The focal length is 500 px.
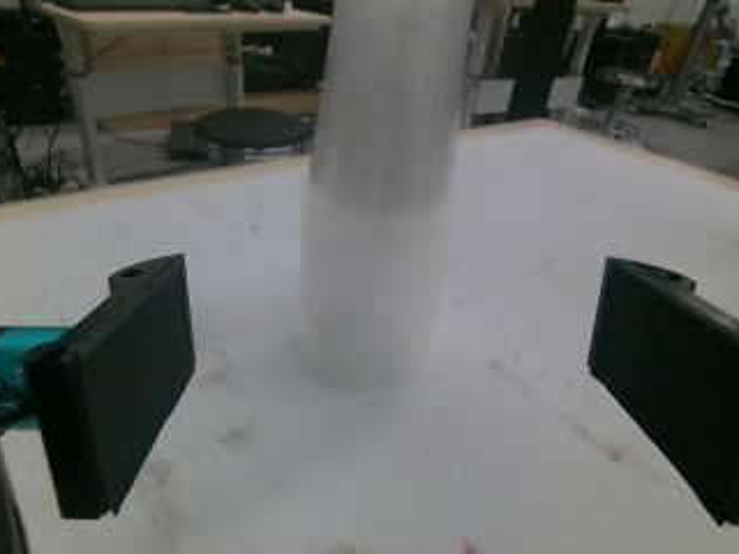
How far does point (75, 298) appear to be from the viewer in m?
0.284

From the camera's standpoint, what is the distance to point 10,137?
4.340 ft

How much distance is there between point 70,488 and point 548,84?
162.0 cm

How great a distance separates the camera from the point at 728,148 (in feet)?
10.581

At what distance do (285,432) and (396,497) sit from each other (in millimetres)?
56

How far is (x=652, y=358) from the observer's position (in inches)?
3.54

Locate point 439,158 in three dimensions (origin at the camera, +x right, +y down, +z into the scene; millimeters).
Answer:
(28, -48, 204)

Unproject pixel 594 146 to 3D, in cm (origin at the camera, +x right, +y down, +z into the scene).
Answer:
(29.3, -17.1, 66.7)

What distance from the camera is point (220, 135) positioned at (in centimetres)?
119.5

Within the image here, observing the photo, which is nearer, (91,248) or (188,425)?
(188,425)

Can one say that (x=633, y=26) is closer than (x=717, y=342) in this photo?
No

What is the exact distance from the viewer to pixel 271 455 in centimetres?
21.3

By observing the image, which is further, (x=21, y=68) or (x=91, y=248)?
(x=21, y=68)

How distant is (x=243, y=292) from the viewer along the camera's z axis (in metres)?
0.310

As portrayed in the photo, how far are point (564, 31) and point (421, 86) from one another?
1452mm

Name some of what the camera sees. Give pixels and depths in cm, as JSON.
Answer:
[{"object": "cups", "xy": [377, 231], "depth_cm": 20.9}]

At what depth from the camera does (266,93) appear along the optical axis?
2688mm

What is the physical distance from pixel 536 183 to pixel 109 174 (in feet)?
6.112
